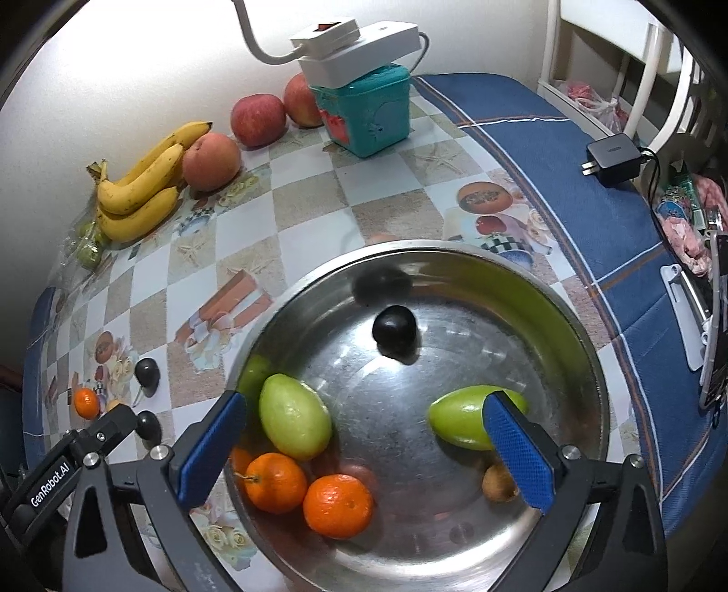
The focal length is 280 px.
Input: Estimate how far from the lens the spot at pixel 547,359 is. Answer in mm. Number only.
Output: 150
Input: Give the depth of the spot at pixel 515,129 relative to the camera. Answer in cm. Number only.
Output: 24.6
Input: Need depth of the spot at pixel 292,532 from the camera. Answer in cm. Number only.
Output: 13.1
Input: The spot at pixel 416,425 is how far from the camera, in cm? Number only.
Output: 16.0
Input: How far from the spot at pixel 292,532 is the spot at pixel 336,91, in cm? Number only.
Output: 32.8
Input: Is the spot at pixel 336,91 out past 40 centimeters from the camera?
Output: No
